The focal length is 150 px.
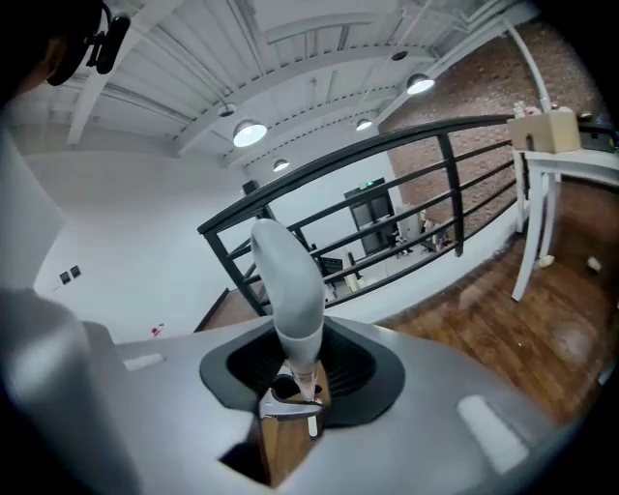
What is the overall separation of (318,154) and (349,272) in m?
5.64

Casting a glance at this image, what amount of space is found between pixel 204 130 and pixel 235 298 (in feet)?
9.34

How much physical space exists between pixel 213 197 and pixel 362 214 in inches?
219.61

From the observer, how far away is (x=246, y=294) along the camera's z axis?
33.31 inches

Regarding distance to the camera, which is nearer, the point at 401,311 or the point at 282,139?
the point at 401,311

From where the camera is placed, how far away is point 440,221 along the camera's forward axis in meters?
3.85

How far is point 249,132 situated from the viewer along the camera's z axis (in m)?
1.67

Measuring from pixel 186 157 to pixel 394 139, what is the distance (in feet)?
11.42

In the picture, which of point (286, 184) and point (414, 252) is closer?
point (286, 184)

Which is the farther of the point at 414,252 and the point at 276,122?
the point at 414,252

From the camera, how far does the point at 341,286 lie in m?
5.09

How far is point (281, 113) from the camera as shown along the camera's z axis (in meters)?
2.89

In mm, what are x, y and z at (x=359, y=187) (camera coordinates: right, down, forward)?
(2186, -2328, 5564)

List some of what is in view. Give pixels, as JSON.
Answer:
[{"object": "metal clip", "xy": [289, 407]}, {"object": "grey handle", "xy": [289, 279]}]

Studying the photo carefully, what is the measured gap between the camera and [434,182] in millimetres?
3453

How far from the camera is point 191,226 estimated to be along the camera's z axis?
2.05m

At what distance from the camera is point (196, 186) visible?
2375mm

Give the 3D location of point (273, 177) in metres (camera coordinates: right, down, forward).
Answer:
(-1.269, -2.611, 5.380)
